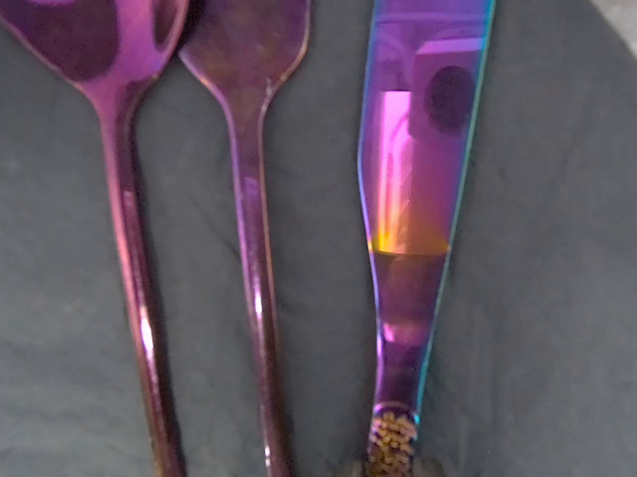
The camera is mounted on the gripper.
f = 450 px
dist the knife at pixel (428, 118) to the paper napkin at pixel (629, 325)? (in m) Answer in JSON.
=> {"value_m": 0.057}
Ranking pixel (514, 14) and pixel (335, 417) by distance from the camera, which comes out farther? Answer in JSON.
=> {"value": "pixel (335, 417)"}
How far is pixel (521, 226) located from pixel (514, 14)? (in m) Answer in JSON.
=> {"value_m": 0.034}
